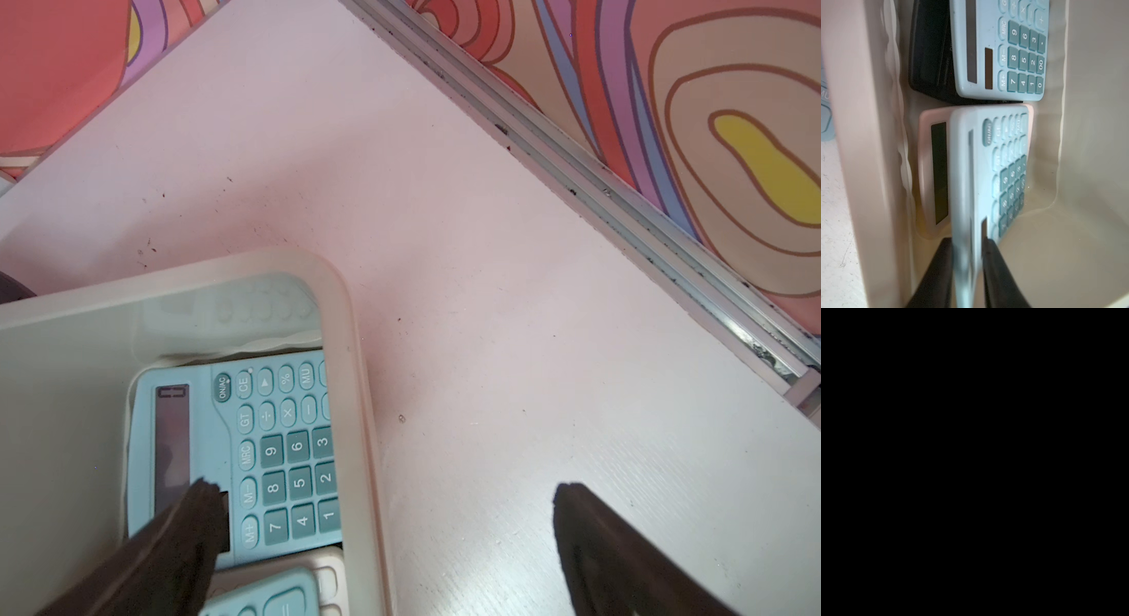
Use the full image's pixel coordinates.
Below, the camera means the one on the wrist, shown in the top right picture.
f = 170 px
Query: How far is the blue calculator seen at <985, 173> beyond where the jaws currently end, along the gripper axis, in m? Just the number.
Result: 0.030
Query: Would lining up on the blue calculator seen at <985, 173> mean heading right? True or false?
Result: true
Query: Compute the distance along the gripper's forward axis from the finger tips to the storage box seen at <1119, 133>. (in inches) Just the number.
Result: 3.7
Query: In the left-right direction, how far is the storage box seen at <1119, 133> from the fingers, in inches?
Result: right: 5.8
